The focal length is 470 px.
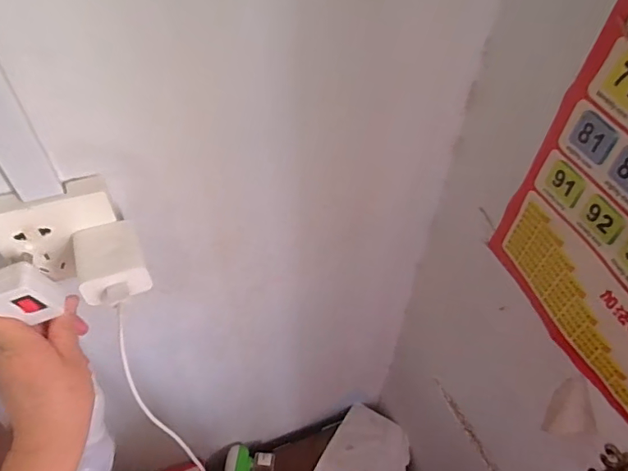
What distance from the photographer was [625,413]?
14.69 inches

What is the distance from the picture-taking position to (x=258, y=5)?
0.364 meters

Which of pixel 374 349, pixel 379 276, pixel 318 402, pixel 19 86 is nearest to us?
pixel 19 86

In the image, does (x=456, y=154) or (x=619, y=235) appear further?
(x=456, y=154)

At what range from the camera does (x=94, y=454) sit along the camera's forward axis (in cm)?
47.6

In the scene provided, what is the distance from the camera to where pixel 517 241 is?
0.452 meters

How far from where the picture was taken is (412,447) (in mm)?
841

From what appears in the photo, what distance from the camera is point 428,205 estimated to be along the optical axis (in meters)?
0.551

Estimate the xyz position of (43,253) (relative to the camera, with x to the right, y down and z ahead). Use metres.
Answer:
(-0.211, 0.014, 0.379)

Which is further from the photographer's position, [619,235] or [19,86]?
[619,235]

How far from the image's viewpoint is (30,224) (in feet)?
1.176

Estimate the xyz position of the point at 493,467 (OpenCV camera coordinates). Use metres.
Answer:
(0.238, 0.308, 0.609)

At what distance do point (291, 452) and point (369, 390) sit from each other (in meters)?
0.188

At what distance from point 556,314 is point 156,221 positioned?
0.369m

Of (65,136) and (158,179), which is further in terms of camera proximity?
(158,179)

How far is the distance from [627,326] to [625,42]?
20.4 cm

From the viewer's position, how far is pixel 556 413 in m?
0.434

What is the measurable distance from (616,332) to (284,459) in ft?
2.234

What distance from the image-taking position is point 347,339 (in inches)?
30.21

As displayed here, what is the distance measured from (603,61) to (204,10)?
0.282 metres

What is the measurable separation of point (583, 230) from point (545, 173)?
5.7 cm

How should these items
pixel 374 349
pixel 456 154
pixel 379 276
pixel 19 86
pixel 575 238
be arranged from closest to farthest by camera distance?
pixel 19 86
pixel 575 238
pixel 456 154
pixel 379 276
pixel 374 349

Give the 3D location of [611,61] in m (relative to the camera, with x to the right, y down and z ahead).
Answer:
(0.203, -0.118, 0.316)
